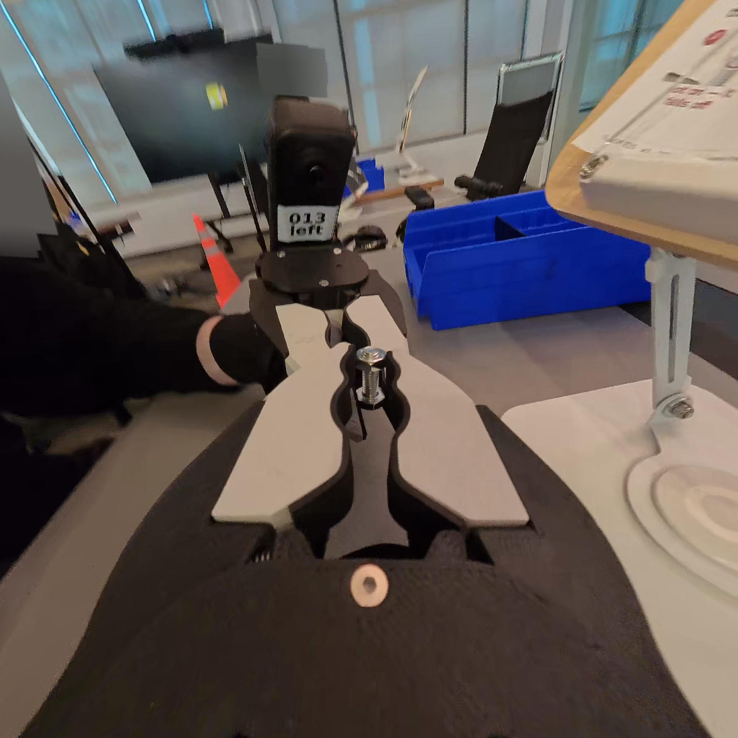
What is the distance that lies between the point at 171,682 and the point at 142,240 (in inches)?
241.62

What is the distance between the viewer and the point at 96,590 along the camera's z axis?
0.667 ft

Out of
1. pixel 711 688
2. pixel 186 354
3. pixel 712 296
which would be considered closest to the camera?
pixel 711 688

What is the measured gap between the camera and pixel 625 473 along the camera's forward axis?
0.670ft

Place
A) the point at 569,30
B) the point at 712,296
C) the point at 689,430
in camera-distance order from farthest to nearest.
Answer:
the point at 569,30 > the point at 712,296 > the point at 689,430

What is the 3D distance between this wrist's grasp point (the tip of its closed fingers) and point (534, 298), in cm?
30.0

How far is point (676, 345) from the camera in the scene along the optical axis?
189 mm

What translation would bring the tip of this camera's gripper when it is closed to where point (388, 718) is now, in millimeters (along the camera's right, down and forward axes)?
(2, 51, -107)

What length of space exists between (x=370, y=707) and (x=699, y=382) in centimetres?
35.5

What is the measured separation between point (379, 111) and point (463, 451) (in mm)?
5375

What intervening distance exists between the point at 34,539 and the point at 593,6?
5.968 meters

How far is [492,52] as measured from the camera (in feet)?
12.725

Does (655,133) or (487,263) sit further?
(487,263)

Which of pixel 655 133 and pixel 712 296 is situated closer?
pixel 655 133

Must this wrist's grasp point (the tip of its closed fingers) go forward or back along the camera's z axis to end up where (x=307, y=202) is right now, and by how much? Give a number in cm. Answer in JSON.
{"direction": "forward", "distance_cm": 4.7}

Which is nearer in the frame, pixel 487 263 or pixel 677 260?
pixel 677 260

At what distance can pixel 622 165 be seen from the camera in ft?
0.432

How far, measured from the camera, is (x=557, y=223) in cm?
49.0

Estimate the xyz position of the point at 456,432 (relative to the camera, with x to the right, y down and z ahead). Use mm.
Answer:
(24, 17, 85)

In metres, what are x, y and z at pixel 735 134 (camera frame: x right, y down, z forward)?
(0.139, -0.089, 0.118)

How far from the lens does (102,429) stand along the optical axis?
162.6 centimetres

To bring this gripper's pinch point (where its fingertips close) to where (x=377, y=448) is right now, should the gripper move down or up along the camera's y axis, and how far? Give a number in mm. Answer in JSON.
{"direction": "down", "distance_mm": 74}

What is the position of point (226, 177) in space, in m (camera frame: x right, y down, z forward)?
(-1.551, -2.092, 3.381)

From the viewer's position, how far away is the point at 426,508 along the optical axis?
0.068 m

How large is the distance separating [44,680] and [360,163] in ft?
9.283

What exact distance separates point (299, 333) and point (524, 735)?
0.516 feet

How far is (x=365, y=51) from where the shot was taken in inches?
150.25
